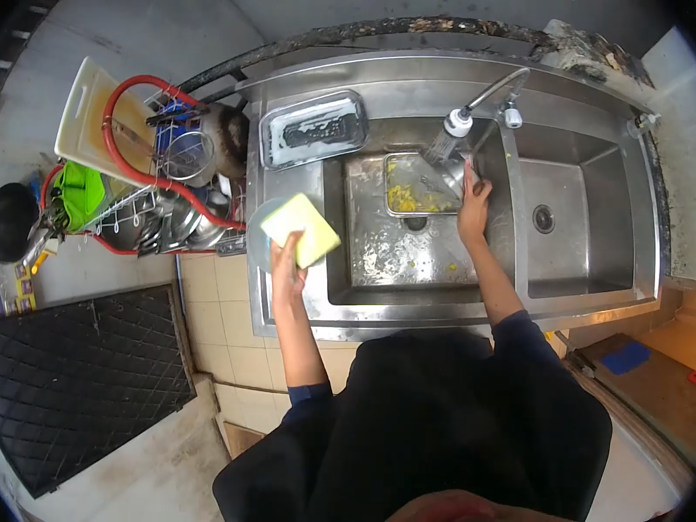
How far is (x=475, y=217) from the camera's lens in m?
0.52

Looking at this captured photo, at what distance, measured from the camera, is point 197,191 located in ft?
2.51

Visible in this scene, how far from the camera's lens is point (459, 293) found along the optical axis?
91.3 cm

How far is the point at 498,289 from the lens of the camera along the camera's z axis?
1.407 feet

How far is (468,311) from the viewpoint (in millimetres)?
629

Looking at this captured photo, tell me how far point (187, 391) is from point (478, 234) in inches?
73.20

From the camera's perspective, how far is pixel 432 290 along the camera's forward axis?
94.1 centimetres

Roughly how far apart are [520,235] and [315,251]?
529 mm

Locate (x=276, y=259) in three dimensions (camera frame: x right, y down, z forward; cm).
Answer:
(-11.8, -0.2, 42.8)

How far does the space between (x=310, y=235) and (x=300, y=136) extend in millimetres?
414

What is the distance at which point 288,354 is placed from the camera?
0.43 m

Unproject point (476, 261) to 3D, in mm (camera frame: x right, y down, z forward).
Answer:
(251, 1, 481)

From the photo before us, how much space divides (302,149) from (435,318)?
57.2 cm

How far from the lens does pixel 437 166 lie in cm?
56.0

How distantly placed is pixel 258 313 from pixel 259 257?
0.18 m

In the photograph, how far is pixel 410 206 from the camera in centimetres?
91.4

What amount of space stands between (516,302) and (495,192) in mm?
481

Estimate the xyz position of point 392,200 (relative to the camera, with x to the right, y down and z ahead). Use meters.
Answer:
(0.155, -0.214, 0.918)
